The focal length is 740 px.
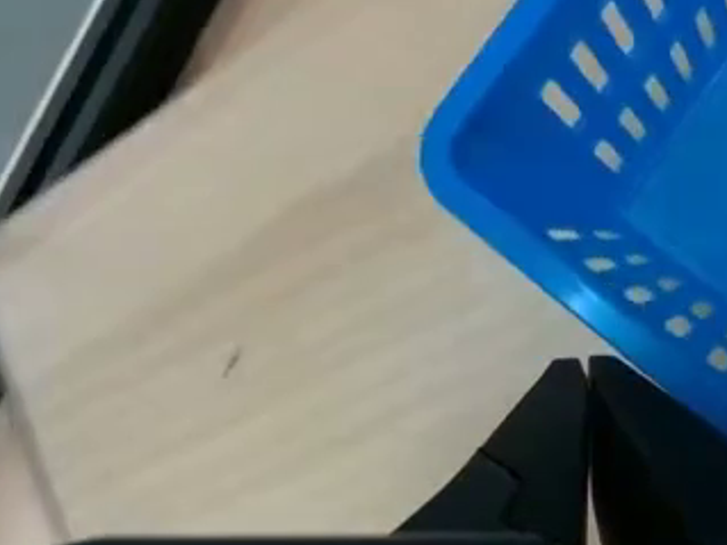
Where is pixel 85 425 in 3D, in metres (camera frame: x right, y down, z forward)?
(-0.066, 0.037, 0.198)

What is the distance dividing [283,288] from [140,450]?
5.3cm

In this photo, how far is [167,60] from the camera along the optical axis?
24.0 centimetres

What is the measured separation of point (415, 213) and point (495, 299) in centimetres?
2.7

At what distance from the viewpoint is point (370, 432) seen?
0.163 metres

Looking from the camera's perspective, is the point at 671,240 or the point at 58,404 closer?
the point at 671,240

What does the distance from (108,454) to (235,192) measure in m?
0.070

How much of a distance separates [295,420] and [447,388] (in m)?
0.037

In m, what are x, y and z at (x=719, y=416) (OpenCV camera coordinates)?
(0.040, 0.016, 0.078)

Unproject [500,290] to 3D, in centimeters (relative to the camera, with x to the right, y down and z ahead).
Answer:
(2.9, 0.4, 15.4)

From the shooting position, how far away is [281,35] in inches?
7.35

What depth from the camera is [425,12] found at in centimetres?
17.0

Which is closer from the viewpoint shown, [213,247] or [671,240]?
[671,240]

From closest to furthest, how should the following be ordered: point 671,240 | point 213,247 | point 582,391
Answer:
point 582,391, point 671,240, point 213,247

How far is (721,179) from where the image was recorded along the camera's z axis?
140 millimetres

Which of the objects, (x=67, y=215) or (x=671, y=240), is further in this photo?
(x=67, y=215)

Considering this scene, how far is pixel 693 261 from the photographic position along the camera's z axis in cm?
14.2

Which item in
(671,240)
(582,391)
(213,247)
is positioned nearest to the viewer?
(582,391)

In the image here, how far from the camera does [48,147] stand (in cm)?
24.7

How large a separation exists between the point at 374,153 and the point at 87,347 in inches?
3.50

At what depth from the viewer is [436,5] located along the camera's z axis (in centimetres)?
16.9

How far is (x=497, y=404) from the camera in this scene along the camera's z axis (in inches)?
5.95

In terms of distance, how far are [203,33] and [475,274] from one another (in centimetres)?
13.4
